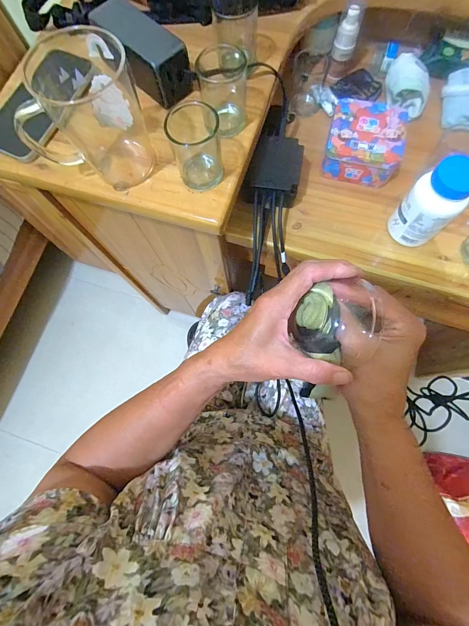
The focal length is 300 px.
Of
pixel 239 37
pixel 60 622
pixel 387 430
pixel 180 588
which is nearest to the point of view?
pixel 60 622

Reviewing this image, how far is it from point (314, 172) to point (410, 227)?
0.543 feet

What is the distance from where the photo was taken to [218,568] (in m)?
0.211

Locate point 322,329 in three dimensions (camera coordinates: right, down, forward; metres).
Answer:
(0.075, 0.014, 0.254)

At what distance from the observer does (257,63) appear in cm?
37.9

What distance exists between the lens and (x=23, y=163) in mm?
359

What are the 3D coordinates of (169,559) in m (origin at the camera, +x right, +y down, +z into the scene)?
(-0.046, 0.173, 0.208)

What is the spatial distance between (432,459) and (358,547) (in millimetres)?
914

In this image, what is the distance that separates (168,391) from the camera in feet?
0.966

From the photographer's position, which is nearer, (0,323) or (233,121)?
(233,121)

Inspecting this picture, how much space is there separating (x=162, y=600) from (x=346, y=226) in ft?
1.447

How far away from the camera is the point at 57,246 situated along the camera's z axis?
3.646 feet

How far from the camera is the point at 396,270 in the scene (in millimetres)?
406

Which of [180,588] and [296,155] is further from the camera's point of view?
[296,155]

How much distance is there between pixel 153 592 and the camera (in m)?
0.184

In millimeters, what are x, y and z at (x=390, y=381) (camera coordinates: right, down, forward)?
(132, 58, 250)

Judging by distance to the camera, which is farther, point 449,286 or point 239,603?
point 449,286

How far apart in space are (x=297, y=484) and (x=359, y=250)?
0.314 m

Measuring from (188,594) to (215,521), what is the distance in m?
0.065

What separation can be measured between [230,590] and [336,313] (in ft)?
0.701

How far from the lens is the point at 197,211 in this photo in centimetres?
33.7

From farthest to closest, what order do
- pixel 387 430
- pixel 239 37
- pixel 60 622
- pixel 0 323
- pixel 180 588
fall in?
pixel 0 323 → pixel 239 37 → pixel 387 430 → pixel 180 588 → pixel 60 622

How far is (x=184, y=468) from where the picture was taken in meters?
0.288
